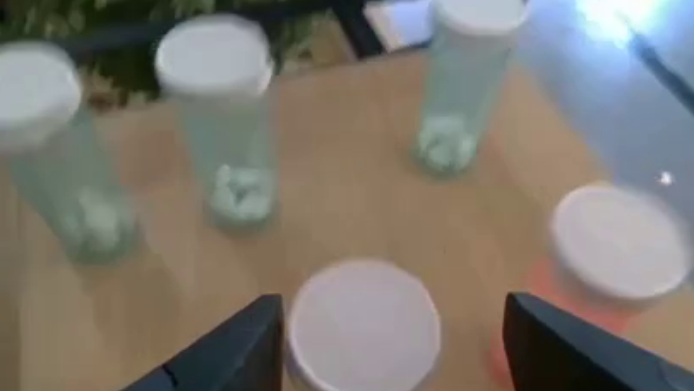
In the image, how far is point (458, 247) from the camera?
0.174 meters

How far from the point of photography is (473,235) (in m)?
0.177

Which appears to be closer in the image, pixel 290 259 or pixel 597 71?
pixel 290 259

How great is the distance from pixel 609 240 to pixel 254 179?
3.89 inches

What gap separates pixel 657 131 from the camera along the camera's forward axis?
1.587 meters

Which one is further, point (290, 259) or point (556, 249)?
point (290, 259)

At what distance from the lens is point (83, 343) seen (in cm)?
15.2

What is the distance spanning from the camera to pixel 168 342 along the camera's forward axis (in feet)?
0.499

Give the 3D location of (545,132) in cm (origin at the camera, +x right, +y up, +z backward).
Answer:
(7.3, 2.3, -20.6)

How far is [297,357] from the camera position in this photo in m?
0.090

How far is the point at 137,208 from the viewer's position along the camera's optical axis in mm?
178

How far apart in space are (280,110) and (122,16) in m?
0.091

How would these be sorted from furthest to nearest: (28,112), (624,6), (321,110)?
1. (624,6)
2. (321,110)
3. (28,112)

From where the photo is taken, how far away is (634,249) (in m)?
0.103

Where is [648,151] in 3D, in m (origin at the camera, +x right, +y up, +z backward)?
(0.837, 0.120, -1.538)

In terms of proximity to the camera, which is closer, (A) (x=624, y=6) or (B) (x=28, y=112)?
(B) (x=28, y=112)

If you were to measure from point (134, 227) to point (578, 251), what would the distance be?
13.0 cm

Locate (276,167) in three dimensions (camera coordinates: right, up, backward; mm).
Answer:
(-24, 9, -191)

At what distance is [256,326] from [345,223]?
0.304ft

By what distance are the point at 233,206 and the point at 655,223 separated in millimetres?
115

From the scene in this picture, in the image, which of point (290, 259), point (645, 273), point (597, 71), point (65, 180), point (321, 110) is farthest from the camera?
point (597, 71)

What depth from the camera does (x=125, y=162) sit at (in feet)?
0.624
